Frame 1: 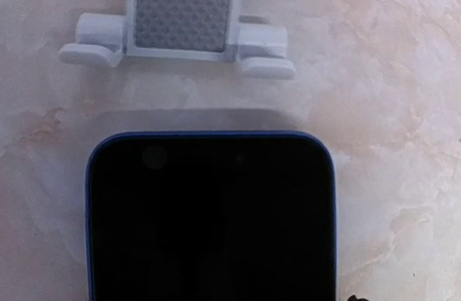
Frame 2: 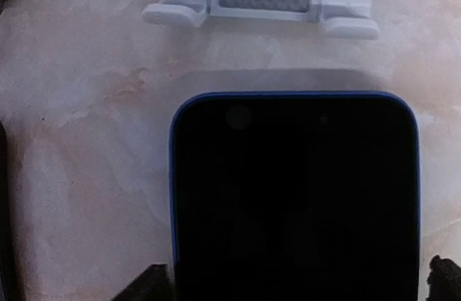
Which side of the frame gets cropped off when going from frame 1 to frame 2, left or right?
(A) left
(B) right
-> B
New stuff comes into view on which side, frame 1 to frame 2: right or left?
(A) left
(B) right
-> A
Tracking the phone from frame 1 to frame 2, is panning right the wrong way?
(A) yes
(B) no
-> B
